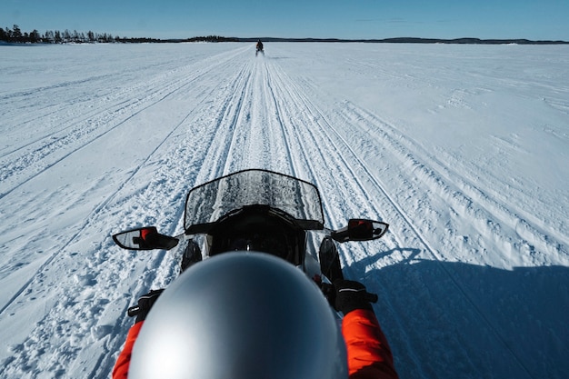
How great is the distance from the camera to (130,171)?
17.8ft

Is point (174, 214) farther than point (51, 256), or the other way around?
point (174, 214)

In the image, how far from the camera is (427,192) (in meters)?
4.64

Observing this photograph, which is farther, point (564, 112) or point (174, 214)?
point (564, 112)

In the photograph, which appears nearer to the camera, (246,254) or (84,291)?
(246,254)

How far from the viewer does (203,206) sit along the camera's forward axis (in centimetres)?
215

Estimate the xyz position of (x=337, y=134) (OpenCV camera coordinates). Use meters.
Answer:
(1.19, -1.24, 7.34)

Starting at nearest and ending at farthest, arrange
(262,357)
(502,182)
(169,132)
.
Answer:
1. (262,357)
2. (502,182)
3. (169,132)

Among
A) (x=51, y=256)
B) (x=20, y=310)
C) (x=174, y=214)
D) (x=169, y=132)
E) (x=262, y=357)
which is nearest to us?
(x=262, y=357)

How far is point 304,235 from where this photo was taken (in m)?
1.93

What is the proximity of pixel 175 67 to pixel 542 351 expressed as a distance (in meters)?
22.4

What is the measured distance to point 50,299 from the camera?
280 centimetres

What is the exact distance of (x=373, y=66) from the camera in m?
21.1

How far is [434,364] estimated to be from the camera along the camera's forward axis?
2242 millimetres

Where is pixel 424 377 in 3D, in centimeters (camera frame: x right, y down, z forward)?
(92, 124, 216)

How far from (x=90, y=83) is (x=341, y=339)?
54.9 feet

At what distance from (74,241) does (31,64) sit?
2552 cm

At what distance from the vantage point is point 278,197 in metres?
2.15

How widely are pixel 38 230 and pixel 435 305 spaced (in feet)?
14.0

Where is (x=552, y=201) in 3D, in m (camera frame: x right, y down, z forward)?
(3.56, 0.16, 4.35)

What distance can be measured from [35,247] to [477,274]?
4.50 meters

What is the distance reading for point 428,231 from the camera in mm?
3770

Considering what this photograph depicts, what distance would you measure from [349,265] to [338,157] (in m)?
3.05
